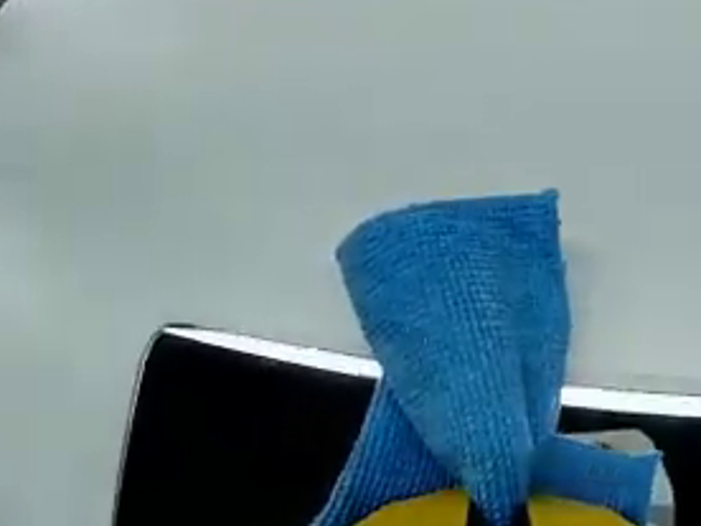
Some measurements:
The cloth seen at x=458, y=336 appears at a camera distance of 4.2 in.
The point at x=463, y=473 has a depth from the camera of 3.9 in.
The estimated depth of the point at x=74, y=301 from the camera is 8.8 in.
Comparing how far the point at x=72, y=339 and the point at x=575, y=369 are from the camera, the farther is the point at x=72, y=339.
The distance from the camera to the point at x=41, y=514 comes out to 7.6 in.
